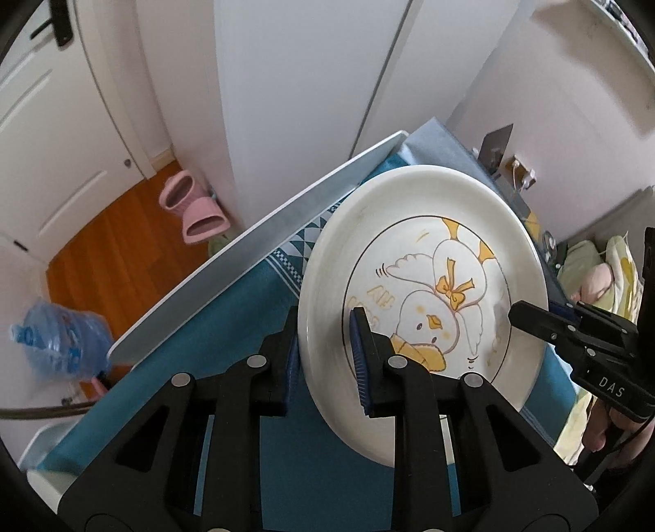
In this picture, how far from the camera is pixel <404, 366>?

Around 0.075 metres.

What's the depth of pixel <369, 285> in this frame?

Around 0.148 metres.

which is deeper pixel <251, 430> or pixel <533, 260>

Pixel <533, 260>.

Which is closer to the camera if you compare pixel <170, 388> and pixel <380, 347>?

Pixel <170, 388>.

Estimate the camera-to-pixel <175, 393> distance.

Around 0.062 metres.

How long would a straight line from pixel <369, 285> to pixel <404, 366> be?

Around 0.075 metres.

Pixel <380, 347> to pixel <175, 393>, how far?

Around 0.074 metres.

